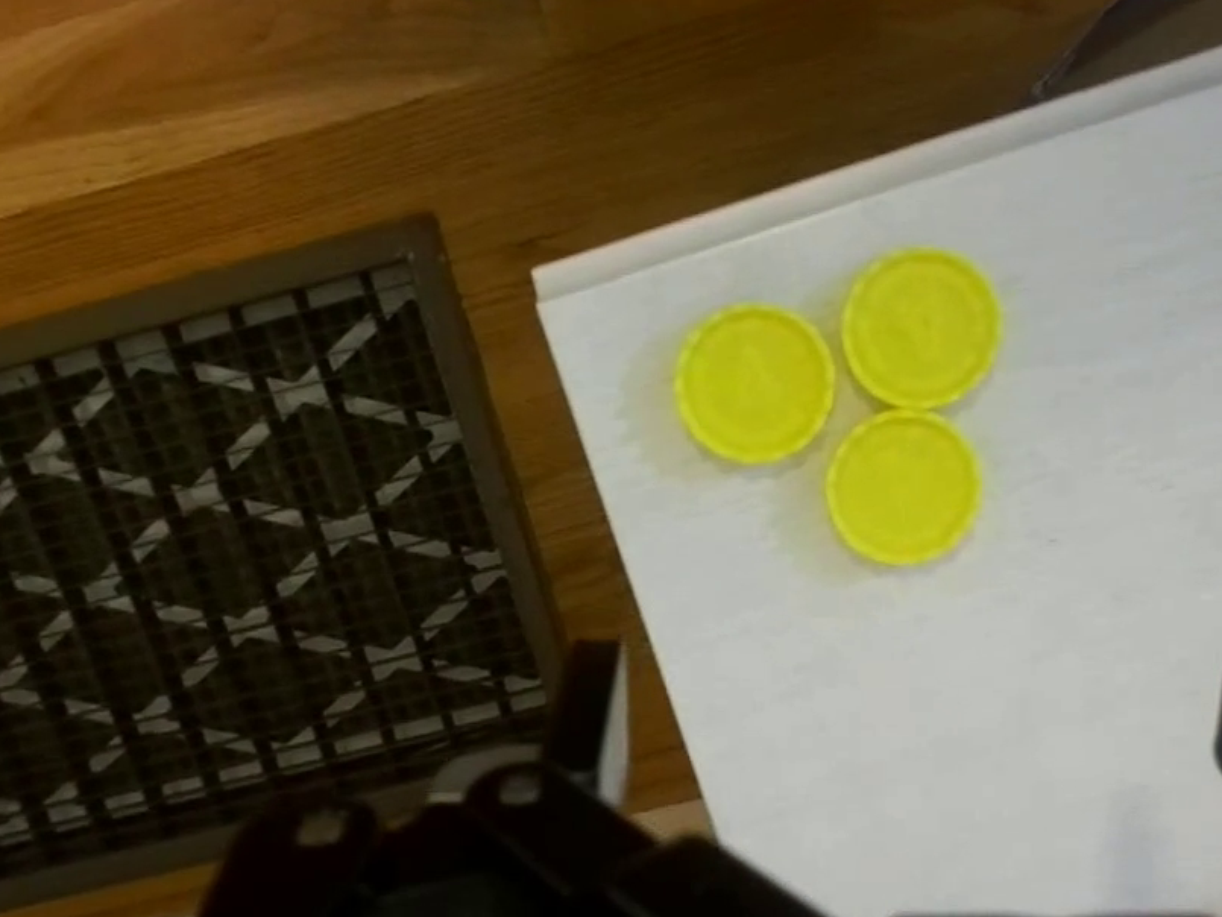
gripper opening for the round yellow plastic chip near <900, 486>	31 mm
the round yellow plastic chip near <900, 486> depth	229 mm
